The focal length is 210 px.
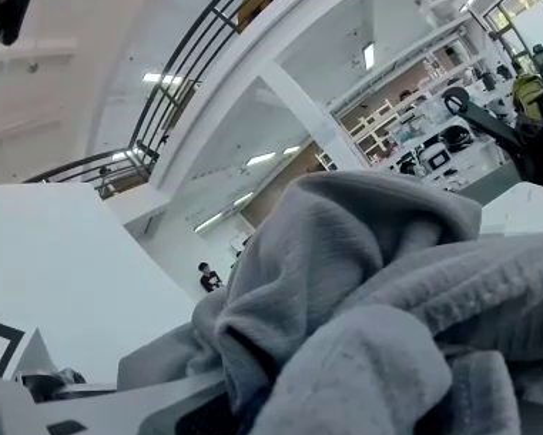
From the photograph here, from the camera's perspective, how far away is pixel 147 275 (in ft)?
3.92

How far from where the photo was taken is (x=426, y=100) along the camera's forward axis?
181.9cm

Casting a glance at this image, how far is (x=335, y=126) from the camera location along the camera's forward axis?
2.25 metres

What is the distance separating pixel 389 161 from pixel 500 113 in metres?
1.45

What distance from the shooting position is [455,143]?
188.9 cm

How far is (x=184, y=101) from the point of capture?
10.643 ft

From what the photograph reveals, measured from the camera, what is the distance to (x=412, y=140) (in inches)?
78.03

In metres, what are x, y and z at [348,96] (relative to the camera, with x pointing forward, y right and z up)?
(2.198, 0.773, 1.360)

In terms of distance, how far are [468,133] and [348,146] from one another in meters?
1.41

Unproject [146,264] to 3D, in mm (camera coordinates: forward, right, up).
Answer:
(1245, -763, -252)

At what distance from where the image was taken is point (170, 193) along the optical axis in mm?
3624

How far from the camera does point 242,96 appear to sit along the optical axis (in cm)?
261.0

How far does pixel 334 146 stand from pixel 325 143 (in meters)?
0.10

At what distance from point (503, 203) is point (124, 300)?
1566 millimetres

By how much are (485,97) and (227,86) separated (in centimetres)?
288.2

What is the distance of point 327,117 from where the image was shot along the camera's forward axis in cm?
226.0

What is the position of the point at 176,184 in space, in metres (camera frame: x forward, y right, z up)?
(3.509, -1.523, 0.547)
